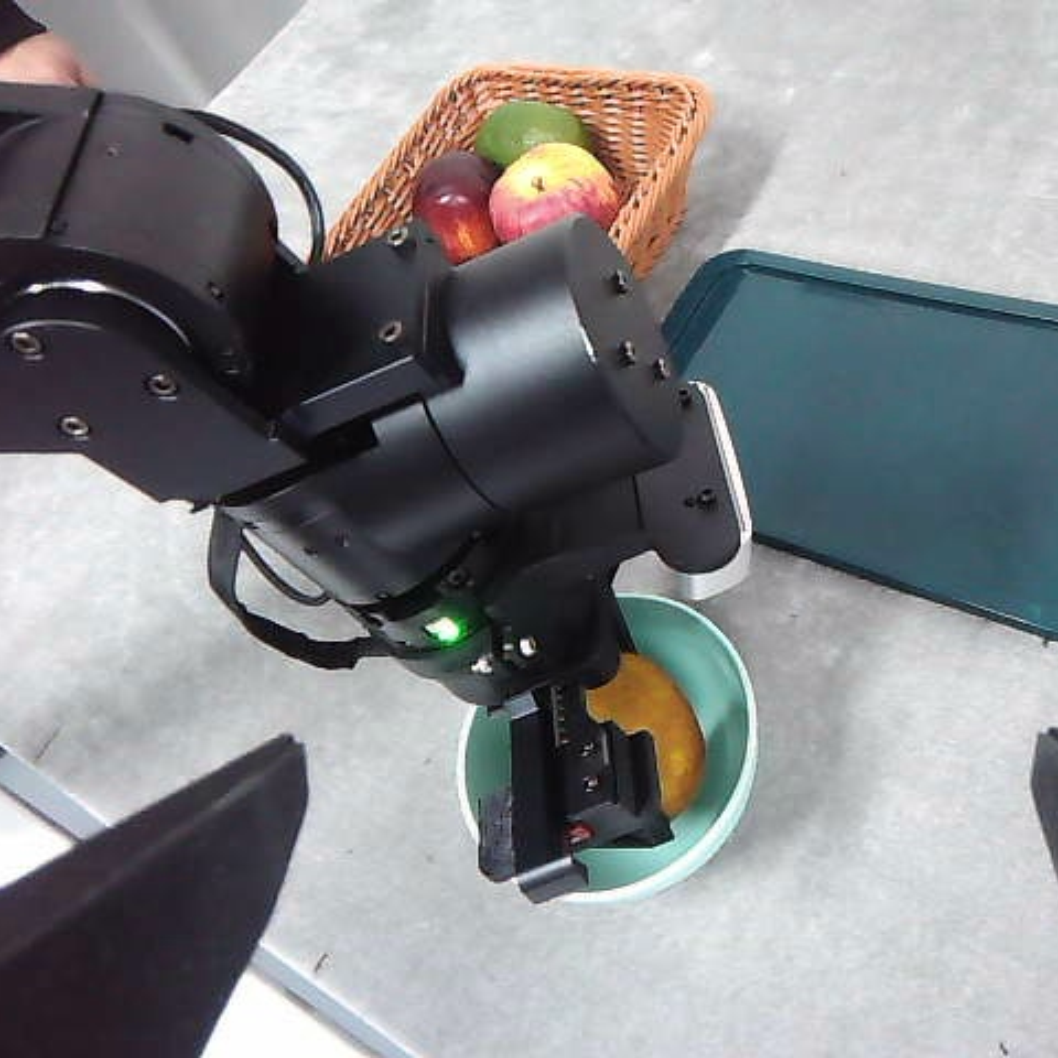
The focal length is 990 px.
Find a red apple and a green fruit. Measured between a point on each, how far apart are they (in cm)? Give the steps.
Red apple: pixel (556, 181), depth: about 52.9 cm
Green fruit: pixel (516, 126), depth: about 58.7 cm
Gap across the image: about 6.0 cm
Depth gap = 58.7 - 52.9 = 5.8 cm
Total distance = sqrt(gap across the image^2 + depth gap^2) = sqrt(6.0^2 + 5.8^2) = 8.3 cm
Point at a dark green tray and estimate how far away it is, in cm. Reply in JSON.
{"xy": [977, 452], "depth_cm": 45.4}
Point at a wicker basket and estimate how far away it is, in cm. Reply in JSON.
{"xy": [644, 120], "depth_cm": 58.5}
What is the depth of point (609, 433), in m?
0.224
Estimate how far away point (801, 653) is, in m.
0.432
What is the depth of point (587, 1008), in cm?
38.3
